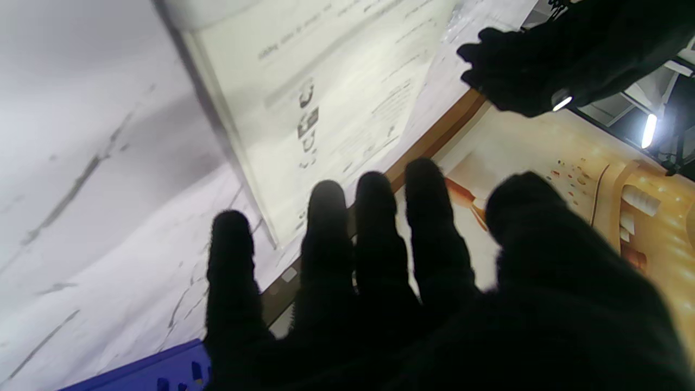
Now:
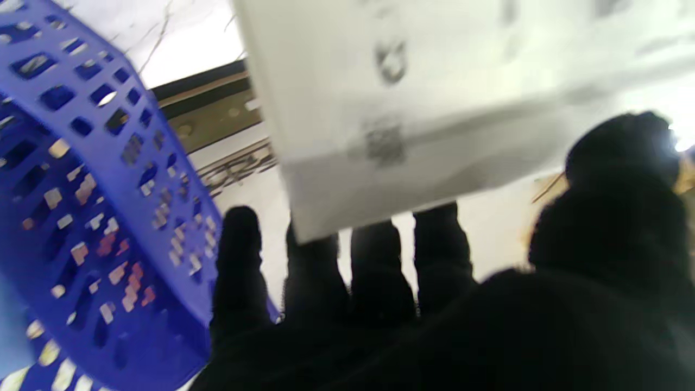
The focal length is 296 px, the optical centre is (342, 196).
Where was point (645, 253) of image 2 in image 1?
on the gripper
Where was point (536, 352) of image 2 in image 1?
on the gripper
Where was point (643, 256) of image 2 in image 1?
on the gripper
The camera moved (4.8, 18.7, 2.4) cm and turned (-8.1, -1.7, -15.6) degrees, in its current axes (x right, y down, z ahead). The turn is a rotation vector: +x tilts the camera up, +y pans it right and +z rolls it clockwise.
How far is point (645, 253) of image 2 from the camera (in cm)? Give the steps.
Match in image 1: it moves with the camera, so can't triangulate
Estimated depth ≈ 5.2 cm
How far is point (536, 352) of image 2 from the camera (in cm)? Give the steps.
Match in image 1: it moves with the camera, so can't triangulate
Estimated depth ≈ 4.4 cm
